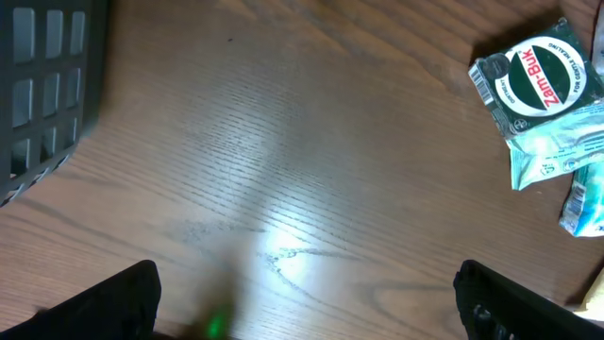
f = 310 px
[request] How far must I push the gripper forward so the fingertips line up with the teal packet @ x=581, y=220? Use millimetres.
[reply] 148 millimetres forward.
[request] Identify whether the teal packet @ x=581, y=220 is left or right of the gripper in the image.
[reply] Hmm, right.
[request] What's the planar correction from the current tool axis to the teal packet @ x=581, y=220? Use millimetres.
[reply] Move the gripper 243 millimetres right and 83 millimetres down.
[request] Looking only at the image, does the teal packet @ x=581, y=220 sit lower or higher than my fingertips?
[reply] The teal packet @ x=581, y=220 is higher in the image.
